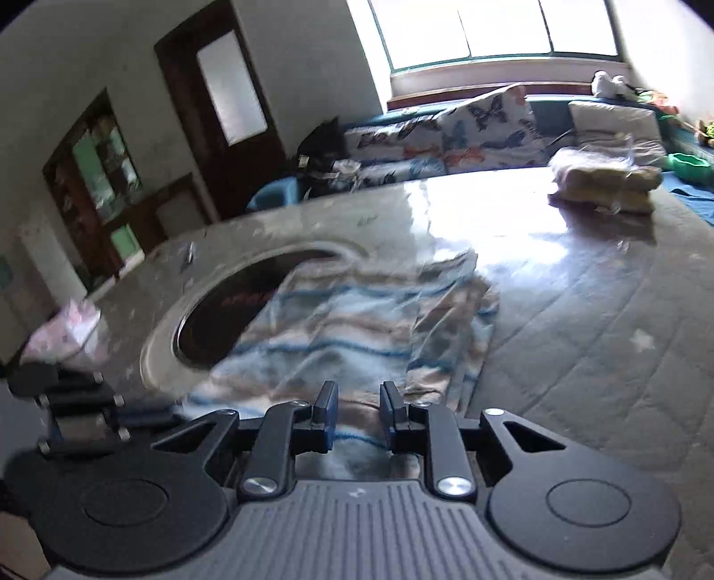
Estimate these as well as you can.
Operator: Any idea how far point x=592, y=207 is from the towel located at x=357, y=330?
Robot: About 0.36 m.
Operator: Find the distance between the towel located at x=357, y=330 and the camera.
Robot: About 0.23 m.
Operator: Which is farther out, point x=288, y=130 or point x=150, y=185?
Robot: Point x=150, y=185.
Operator: Need the farther of point x=595, y=428 and point x=592, y=207 from the camera.
Robot: Point x=592, y=207.
Operator: What's the depth to point x=128, y=132?
Robot: About 2.30 m.
Operator: please estimate depth for point x=188, y=213
Robot: About 2.72 m.
Operator: How far is point x=119, y=108 located from point x=595, y=428?
Robot: About 3.72 m.
Operator: What is the Euclidean distance between point x=128, y=132 and point x=150, y=185?
Robot: About 0.62 m.
